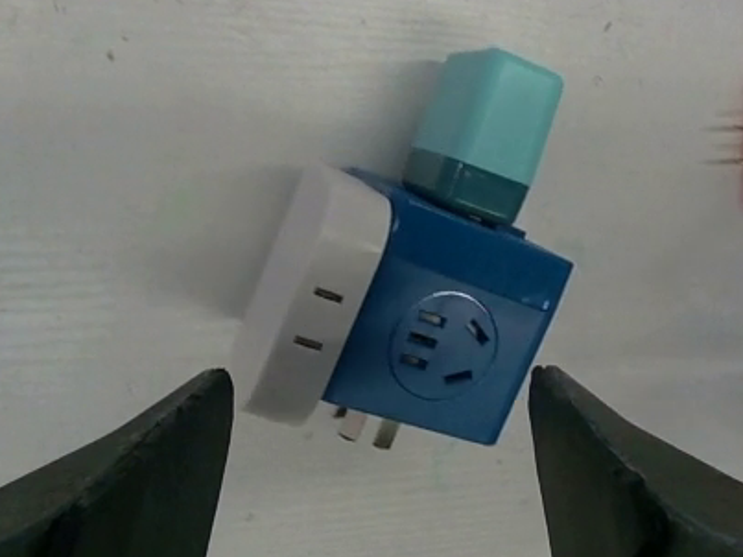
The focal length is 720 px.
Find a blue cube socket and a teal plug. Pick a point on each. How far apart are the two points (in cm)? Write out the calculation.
Blue cube socket: at (458, 318), depth ≈ 19.3 cm
Teal plug: at (489, 128), depth ≈ 19.4 cm
Offset across the image ≈ 5.2 cm
Depth offset = 19.4 - 19.3 = 0.1 cm
Distance = √(offset across the image² + depth offset²) = √(5.2² + 0.1²) = 5.2 cm
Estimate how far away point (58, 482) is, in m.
0.089
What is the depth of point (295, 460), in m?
0.254
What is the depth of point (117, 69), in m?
0.208
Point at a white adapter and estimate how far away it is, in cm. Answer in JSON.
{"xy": [305, 294], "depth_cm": 16.8}
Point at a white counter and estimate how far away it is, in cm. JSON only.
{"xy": [43, 32], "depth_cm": 20.0}
